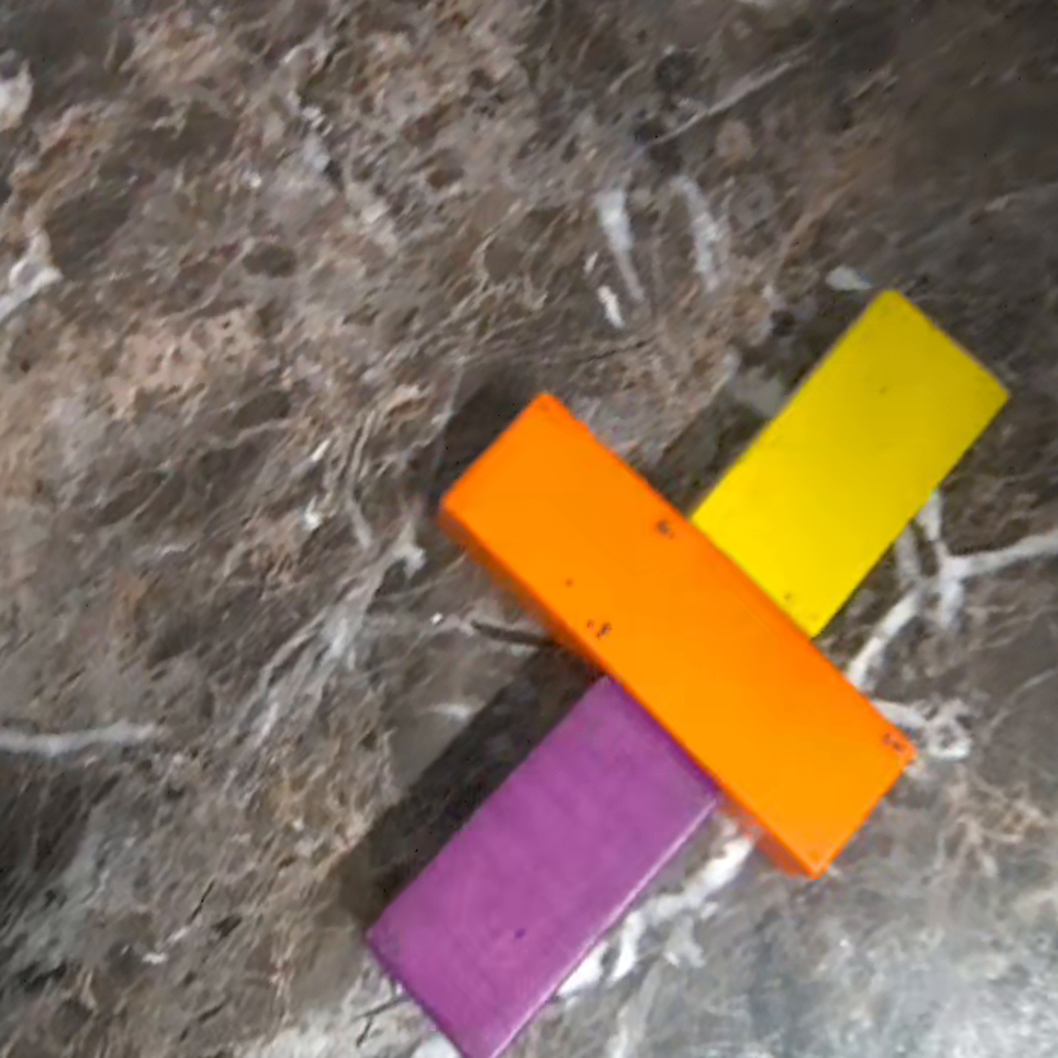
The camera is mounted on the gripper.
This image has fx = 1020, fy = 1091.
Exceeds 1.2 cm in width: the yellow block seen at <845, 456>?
yes
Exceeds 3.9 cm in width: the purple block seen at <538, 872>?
no
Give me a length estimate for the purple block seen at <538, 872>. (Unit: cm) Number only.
5.9
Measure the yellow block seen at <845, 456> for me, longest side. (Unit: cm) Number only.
5.9
